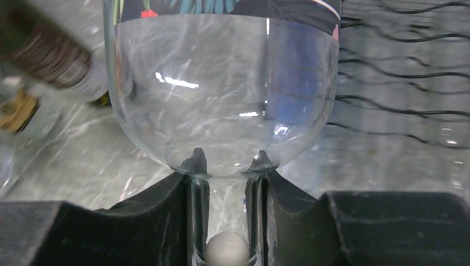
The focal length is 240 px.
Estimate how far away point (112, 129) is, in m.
0.38
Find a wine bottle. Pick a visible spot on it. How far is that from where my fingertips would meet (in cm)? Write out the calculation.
Where the fingertips would meet: pixel (230, 162), depth ≈ 14.9 cm
Wine bottle: pixel (40, 49), depth ≈ 25.2 cm
Ahead = object depth - fingertip depth = 25.2 - 14.9 = 10.3 cm
Right of the fingertips ≈ -20.5 cm
Down from the fingertips ≈ -10.6 cm
Total distance = √(ahead² + right² + down²) = √(10.3² + (-20.5)² + (-10.6)²) = 25.3 cm
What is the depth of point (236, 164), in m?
0.09
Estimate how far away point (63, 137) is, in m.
0.39
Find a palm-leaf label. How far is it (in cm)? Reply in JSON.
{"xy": [313, 13], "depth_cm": 9.2}
